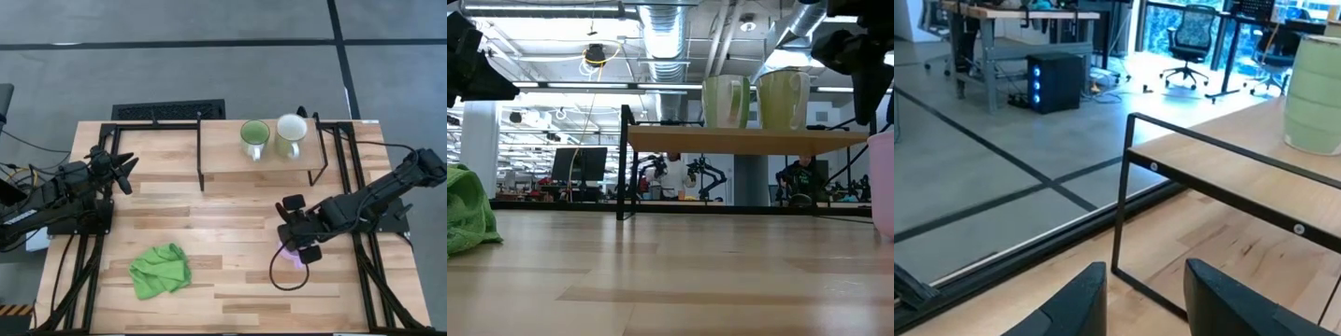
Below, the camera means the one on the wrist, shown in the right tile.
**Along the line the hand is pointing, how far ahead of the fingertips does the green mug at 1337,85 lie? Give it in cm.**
About 26.2 centimeters

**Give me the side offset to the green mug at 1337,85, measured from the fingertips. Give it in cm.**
19.7 centimeters right

